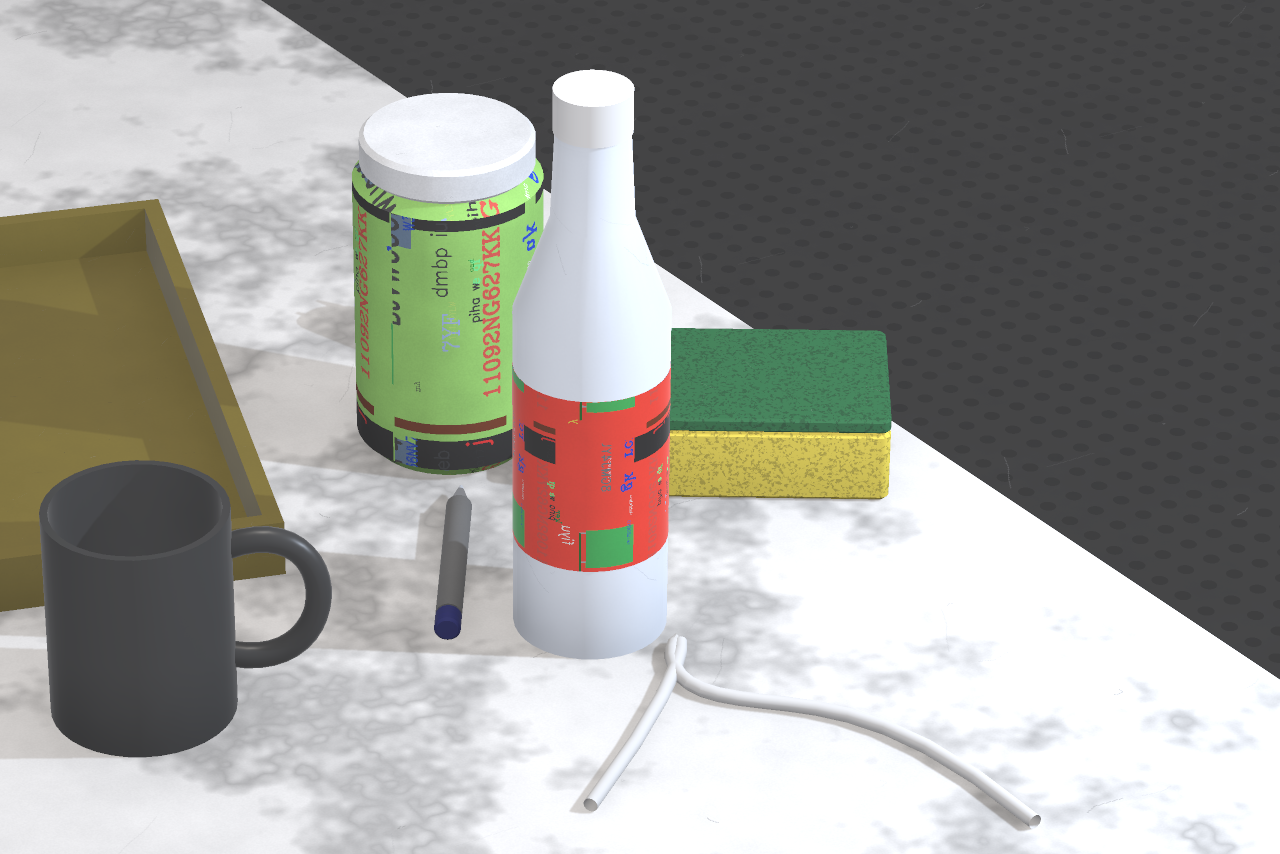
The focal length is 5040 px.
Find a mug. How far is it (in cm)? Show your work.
Pixel: (155, 606)
Edge pixels: (45, 614), (331, 597)
Size in pixels = √((331 − 45)² + (614 − 597)²) = 287 px
Real size ≈ 10.7 cm
Distance = focal length × real size ÷ size in pixels = 5040 × 10.7 ÷ 287 = 187.9 cm
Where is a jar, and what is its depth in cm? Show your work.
Pixel: (441, 276)
Edge pixels: (447, 93), (447, 474)
Size in pixels = 474 − 93 = 381 px
Real size ≈ 15.4 cm
Distance = focal length × real size ÷ size in pixels = 5040 × 15.4 ÷ 381 = 203.7 cm
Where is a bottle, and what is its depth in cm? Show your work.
Pixel: (591, 396)
Edge pixels: (512, 365), (670, 365)
Size in pixels = 670 − 512 = 158 px
Real size ≈ 5.9 cm
Distance = focal length × real size ÷ size in pixels = 5040 × 5.9 ÷ 158 = 188.2 cm
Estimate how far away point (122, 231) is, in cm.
219.9
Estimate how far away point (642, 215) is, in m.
3.512
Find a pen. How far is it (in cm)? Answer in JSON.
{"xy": [453, 566], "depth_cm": 197.5}
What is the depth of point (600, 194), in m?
1.851
